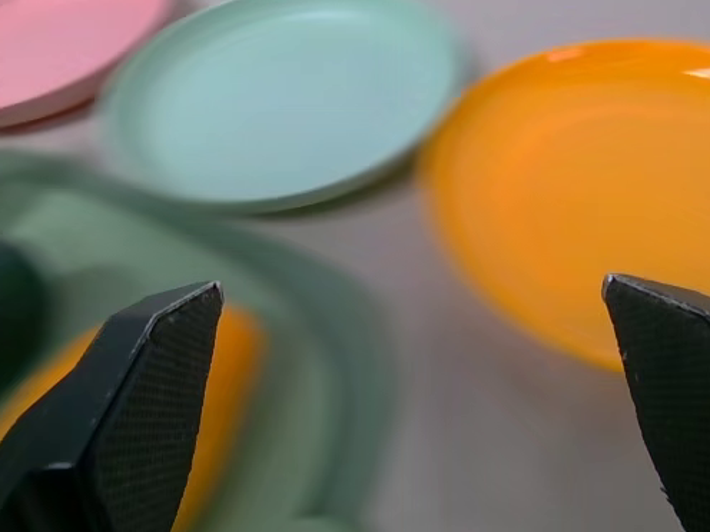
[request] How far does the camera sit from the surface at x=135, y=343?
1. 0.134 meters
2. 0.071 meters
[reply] 2
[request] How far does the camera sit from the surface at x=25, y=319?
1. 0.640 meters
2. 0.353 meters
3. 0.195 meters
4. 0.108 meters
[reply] 3
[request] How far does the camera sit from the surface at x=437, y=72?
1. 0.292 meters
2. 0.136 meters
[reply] 1
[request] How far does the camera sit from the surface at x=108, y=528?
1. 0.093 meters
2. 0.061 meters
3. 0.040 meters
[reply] 2
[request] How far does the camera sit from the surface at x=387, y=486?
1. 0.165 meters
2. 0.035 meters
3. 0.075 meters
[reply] 1
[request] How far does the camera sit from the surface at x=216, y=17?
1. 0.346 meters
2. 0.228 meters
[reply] 1
